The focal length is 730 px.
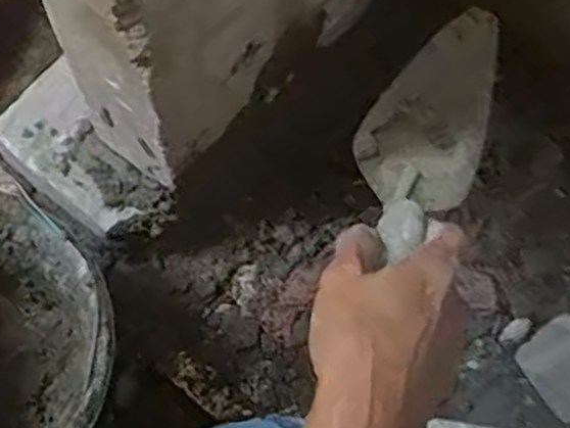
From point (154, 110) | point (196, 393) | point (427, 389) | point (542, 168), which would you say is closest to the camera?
point (427, 389)

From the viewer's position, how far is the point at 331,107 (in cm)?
78.8

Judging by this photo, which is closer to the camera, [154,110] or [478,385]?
[154,110]

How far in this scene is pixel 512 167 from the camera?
802 millimetres

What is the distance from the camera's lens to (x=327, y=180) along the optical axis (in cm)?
78.1

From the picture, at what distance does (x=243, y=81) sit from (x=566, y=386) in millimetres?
412

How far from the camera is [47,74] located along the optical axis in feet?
2.51

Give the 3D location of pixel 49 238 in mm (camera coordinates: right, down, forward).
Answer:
(-201, 21, 612)

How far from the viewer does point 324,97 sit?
2.603 feet

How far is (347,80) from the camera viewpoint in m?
0.79

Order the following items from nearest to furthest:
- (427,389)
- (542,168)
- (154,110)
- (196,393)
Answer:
(427,389) < (154,110) < (196,393) < (542,168)

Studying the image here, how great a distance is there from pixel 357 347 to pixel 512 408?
1.338ft

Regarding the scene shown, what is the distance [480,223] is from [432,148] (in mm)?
256

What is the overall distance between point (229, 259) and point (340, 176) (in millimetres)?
145

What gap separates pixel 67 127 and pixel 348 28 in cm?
32.0

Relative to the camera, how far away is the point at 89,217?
71.3cm

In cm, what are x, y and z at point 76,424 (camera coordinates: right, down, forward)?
(-16.6, 16.6, 55.4)

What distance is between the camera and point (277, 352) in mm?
734

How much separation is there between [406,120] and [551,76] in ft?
1.18

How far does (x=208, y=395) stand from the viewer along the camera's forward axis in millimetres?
722

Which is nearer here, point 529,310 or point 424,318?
point 424,318

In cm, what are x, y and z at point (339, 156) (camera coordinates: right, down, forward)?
(5.6, -5.8, 78.2)
